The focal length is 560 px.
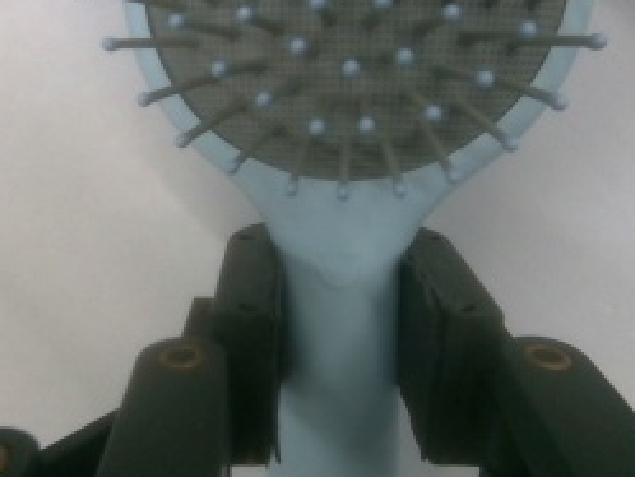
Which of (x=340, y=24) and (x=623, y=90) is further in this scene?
(x=623, y=90)

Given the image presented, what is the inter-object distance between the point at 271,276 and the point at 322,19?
3.7 cm

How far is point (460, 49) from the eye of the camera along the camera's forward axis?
0.251 feet

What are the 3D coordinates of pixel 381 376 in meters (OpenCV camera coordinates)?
(0.010, 0.022, 0.088)

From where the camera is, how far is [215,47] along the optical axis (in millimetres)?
77

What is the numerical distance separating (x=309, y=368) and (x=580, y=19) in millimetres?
63

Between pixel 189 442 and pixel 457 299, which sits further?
pixel 457 299

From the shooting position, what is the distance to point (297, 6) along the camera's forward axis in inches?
2.94

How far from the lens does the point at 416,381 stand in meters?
0.080

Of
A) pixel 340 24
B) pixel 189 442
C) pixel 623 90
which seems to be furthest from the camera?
pixel 623 90

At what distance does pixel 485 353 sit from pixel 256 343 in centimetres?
3.0

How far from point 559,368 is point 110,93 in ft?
0.418

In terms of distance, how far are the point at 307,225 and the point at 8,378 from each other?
10.9 centimetres

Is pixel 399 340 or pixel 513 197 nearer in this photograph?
pixel 399 340

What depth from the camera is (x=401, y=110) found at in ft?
0.257

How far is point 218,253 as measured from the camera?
14.3cm

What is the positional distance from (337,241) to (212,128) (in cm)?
2.5

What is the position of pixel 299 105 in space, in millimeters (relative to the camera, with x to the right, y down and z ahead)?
(-3, -19, 79)

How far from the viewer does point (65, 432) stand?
5.65 inches

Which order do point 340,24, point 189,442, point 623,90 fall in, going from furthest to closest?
1. point 623,90
2. point 340,24
3. point 189,442

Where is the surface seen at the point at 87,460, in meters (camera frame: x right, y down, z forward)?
(-0.026, 0.026, 0.062)

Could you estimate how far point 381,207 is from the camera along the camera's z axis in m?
0.083

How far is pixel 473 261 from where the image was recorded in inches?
5.45
